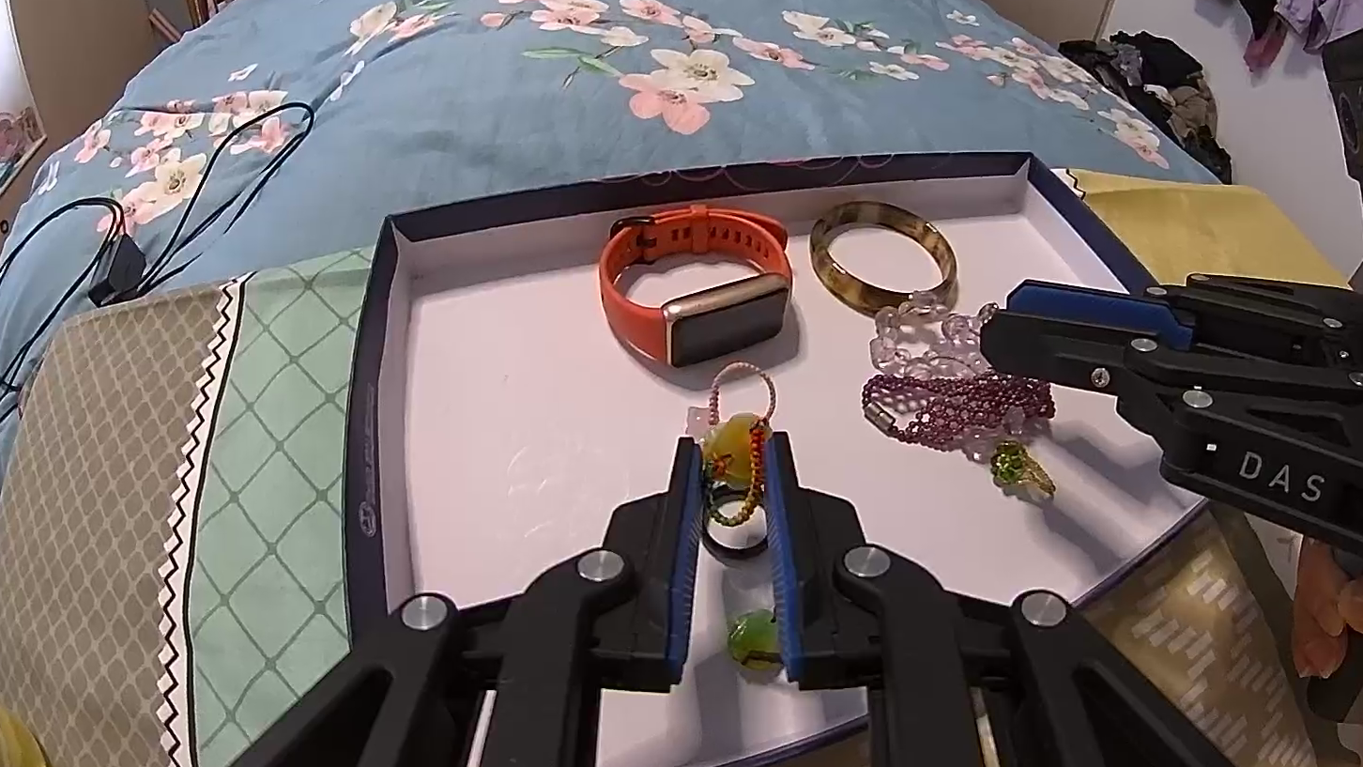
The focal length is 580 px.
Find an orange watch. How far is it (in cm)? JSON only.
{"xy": [730, 316], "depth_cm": 17.9}
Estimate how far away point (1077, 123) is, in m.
0.599
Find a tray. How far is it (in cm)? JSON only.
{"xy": [500, 419], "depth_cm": 16.6}
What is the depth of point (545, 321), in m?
0.195
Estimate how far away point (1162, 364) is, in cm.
10.4
